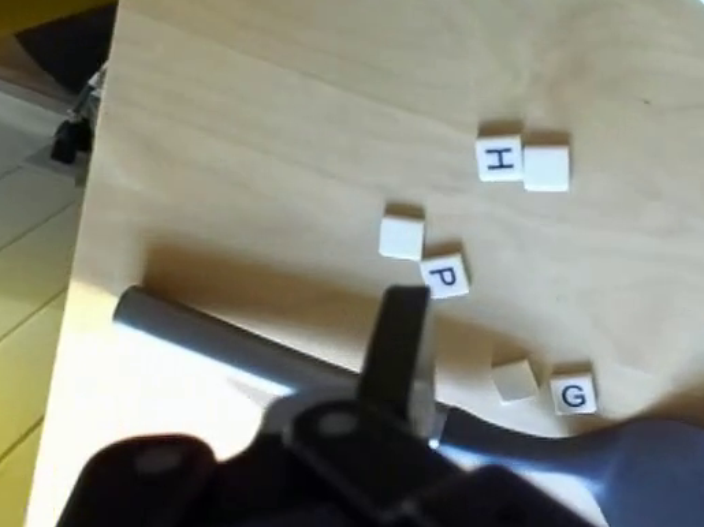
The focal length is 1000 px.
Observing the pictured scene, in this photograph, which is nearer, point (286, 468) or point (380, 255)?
point (286, 468)

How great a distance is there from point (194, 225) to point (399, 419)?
0.356m

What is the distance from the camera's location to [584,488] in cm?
46.8

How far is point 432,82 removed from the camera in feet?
1.343

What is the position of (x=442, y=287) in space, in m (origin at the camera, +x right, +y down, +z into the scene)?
(0.041, 0.011, 0.447)

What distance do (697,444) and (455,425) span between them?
0.353ft

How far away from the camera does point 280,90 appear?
43.1 cm

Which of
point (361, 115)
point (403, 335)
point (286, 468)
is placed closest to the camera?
point (286, 468)

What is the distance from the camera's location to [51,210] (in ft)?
3.756

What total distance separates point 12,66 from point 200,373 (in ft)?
3.121

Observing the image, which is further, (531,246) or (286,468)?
(531,246)

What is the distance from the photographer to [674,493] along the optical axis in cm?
43.8

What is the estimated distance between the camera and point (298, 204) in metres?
0.452

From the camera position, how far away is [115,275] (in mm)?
494

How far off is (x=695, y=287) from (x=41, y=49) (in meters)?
1.049

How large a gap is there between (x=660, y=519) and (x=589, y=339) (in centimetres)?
8.8

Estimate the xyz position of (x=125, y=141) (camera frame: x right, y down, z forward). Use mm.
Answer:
(-98, -55, 462)

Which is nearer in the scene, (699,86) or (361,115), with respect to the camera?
(699,86)

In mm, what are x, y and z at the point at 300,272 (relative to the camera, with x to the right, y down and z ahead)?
(-22, 4, 467)

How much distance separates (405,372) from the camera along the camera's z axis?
0.426ft

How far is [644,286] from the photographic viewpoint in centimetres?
42.1

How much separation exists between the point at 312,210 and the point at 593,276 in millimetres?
127

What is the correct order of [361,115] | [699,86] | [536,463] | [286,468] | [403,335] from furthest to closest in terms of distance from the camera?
[536,463], [361,115], [699,86], [403,335], [286,468]
